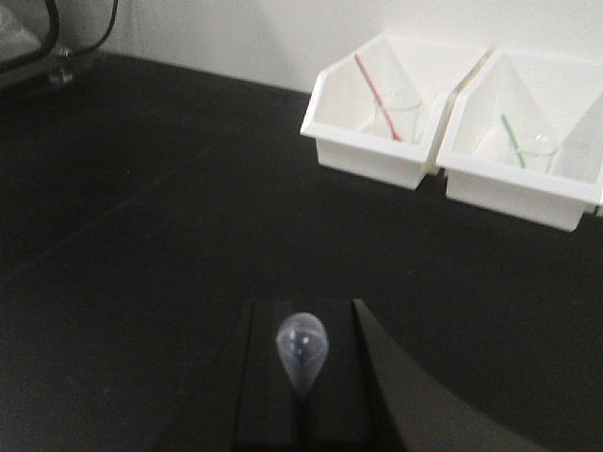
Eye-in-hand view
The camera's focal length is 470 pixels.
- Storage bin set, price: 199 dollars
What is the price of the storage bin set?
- 199 dollars
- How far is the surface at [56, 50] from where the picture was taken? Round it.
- The camera is 0.80 metres from the surface at [56, 50].
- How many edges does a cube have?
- 12 edges
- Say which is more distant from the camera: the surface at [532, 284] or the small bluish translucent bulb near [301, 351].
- The surface at [532, 284] is further.
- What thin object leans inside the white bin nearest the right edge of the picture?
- A thin green stick
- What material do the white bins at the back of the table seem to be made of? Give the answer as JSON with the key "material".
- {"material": "plastic"}
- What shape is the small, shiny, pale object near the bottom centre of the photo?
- It is shaped like a teardrop, with a rounded top that tapers towards the bottom.
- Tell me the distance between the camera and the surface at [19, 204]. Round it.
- I'd estimate 0.53 metres.
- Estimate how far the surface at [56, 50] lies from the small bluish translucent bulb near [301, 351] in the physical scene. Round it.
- Best guess: 0.87 metres.
